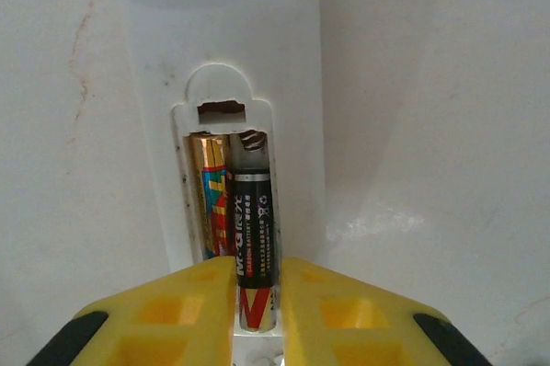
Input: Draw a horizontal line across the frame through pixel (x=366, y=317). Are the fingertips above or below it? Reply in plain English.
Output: In the frame, the fingertips are above pixel (x=366, y=317).
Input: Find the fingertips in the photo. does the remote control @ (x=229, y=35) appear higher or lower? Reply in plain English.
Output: In the photo, the remote control @ (x=229, y=35) appears higher than the fingertips.
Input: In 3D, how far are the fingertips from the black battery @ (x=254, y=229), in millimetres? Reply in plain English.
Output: The black battery @ (x=254, y=229) lies roughly 12 mm from the fingertips.
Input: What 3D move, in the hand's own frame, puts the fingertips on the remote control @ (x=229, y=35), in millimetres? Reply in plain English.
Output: In the end effector's frame, the offset from the fingertips to the remote control @ (x=229, y=35) is 7 mm left, 58 mm up and 15 mm forward.
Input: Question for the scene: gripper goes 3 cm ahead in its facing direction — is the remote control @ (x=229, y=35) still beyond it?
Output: No.
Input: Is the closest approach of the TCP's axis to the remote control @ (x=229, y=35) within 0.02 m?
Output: No.
